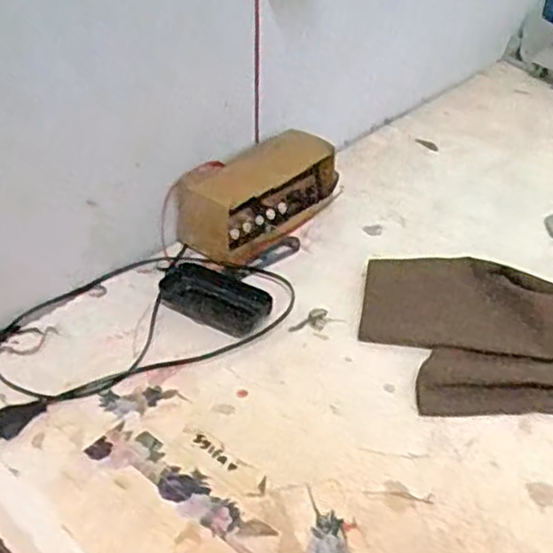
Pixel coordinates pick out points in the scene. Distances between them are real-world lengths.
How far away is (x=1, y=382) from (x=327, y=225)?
0.372 m

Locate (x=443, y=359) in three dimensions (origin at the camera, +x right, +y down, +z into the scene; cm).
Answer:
(14.5, 7.2, 60.0)

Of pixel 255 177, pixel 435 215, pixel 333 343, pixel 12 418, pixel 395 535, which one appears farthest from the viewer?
pixel 435 215

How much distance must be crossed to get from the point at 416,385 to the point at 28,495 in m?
0.313

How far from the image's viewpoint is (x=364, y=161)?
878mm

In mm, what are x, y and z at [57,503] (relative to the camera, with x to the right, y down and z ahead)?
(-157, 163, 502)

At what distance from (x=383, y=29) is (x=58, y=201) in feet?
1.508

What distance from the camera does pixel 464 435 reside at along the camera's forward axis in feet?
1.788

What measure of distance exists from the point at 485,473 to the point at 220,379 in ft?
0.738

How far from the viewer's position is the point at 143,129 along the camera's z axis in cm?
67.6

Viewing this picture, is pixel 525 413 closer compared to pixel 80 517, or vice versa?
pixel 80 517

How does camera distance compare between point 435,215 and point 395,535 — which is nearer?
point 395,535

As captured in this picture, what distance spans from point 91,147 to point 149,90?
0.257 feet

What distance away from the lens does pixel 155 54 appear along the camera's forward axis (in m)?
0.647

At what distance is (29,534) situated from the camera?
48.2cm

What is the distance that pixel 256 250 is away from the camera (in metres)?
0.726

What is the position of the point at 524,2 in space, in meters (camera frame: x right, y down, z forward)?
(0.412, -0.456, 1.135)

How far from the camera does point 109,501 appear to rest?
0.507m

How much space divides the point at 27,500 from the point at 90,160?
307 mm

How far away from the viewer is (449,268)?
66.9 cm

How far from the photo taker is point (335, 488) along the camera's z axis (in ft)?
1.675

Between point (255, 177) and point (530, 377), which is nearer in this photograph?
point (530, 377)

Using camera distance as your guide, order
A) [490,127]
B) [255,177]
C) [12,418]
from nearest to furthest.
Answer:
[12,418]
[255,177]
[490,127]
